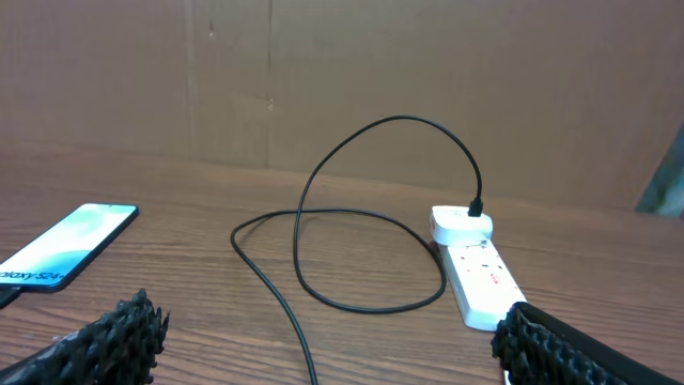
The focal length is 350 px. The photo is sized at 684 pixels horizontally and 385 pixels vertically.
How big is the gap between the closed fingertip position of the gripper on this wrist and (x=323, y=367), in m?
0.220

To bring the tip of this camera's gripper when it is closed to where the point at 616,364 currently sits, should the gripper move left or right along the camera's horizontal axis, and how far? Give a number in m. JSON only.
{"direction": "right", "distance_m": 0.050}

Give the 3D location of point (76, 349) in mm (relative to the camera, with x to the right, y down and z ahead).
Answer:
(-50, 30, 66)

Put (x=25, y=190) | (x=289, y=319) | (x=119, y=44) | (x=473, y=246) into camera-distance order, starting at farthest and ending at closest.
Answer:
(x=119, y=44) > (x=25, y=190) > (x=473, y=246) > (x=289, y=319)

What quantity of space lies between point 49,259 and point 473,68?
1.987 feet

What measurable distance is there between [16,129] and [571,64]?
3.242ft

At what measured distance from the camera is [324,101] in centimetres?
58.2

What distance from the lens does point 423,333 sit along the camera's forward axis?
12.68 inches

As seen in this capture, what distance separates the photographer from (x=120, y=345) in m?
0.075

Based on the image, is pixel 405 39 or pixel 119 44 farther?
pixel 119 44

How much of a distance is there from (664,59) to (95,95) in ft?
3.031

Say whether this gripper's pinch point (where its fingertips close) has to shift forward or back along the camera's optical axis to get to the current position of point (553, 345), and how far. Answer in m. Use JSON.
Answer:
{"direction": "back", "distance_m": 0.019}

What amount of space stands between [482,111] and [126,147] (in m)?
0.646

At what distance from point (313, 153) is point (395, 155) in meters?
0.146

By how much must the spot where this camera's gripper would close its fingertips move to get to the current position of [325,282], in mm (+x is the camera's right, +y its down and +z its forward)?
(-14, 64, 280)

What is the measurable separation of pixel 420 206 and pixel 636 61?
0.385 meters

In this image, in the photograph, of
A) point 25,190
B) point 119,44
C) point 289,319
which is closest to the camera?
point 289,319

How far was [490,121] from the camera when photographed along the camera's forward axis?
1.874 ft

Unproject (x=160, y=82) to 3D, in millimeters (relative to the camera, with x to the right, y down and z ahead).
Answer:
(-308, -187, 596)

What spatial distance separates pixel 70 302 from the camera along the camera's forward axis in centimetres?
32.6

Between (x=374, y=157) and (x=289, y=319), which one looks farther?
(x=374, y=157)

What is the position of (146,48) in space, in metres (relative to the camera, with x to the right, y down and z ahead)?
(-0.321, -0.237, 0.575)

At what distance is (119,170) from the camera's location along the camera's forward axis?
0.588 metres

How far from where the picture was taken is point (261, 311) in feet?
1.091

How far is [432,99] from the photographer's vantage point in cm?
56.6

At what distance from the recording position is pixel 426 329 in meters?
0.326
